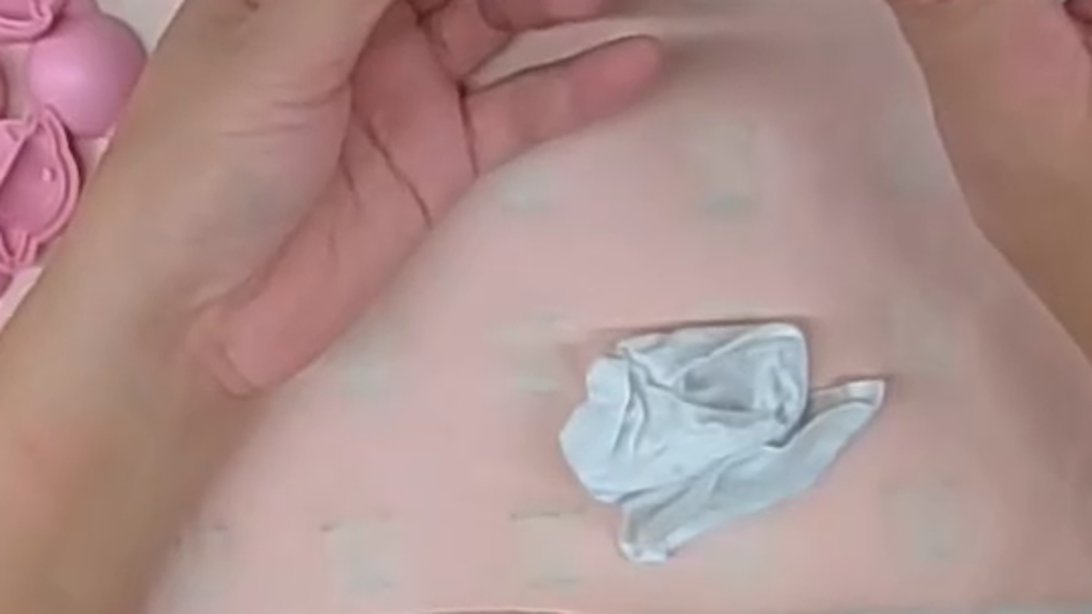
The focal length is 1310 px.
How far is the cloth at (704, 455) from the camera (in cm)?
30.1
